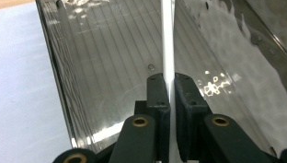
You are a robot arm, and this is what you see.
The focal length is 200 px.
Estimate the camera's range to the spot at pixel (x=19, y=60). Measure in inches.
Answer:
Depth: 8 in.
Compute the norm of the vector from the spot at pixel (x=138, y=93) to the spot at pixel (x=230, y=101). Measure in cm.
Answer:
I get 9 cm.
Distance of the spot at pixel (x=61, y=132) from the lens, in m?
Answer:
Around 0.18 m.
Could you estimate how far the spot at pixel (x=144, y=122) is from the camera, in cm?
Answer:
About 7 cm.
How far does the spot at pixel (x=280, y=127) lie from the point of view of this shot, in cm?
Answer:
The spot at pixel (x=280, y=127) sits about 16 cm away.
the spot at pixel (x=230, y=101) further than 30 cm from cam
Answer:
no
